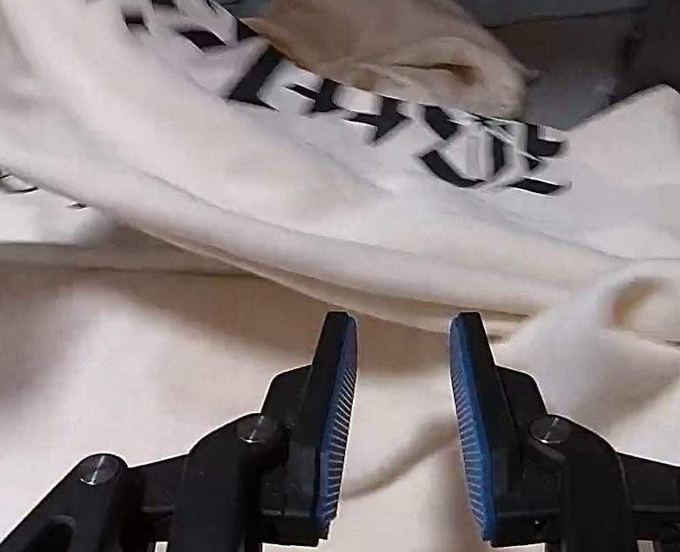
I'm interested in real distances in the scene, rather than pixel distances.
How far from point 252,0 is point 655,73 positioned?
0.557m

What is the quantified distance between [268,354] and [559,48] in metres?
0.409

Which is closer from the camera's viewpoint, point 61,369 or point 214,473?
point 214,473

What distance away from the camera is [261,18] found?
0.440 metres

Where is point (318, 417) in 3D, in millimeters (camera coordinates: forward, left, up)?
(86, 4, -23)

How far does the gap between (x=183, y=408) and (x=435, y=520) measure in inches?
4.19

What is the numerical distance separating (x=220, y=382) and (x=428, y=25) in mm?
346

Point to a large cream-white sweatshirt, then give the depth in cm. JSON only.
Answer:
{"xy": [229, 316], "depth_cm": 22.8}

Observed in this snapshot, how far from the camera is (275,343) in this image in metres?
0.216

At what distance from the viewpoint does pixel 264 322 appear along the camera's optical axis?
223 millimetres

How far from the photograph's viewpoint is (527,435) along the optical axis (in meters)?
0.077

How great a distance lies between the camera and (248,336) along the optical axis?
0.722 feet

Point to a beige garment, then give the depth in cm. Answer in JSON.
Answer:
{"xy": [396, 34], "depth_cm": 42.1}

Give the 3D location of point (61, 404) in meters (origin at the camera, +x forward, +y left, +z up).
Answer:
(0.224, 0.132, -0.064)

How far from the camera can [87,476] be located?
0.071 m

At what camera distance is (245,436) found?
0.080 metres

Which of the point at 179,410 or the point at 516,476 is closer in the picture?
the point at 516,476

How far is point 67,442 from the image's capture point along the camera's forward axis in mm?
211

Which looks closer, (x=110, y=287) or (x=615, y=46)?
(x=110, y=287)
